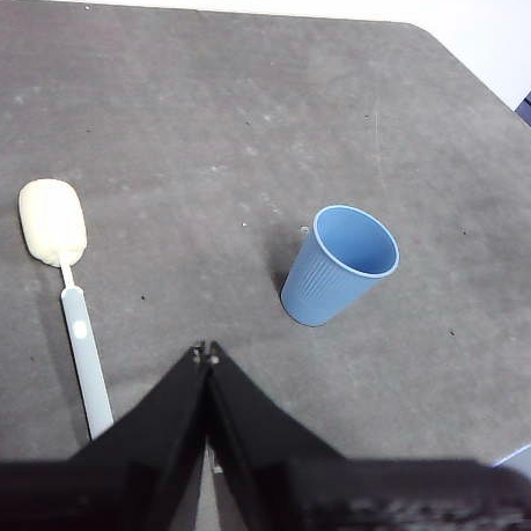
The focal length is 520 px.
Q1. Coming at the cup from the same side as the handle: is that the left or right in the camera image?
A1. Left.

Q2. A caption banner slides in from one edge of the photo. From which edge, top or bottom, must it come to cover the handle before the cup?
A2. Bottom.

Q3. If objects in the photo were listed from top to bottom, which of the handle or the cup would come later?
A3. The handle.

Q4. Assuming grippers parked at each side edge of the image and the closer one picks things up, will the right gripper pick up the cup?
A4. Yes.

Q5. Which side should I shove the handle from, right or left, so it slides out of the frame across the closer side edge?
A5. Right.

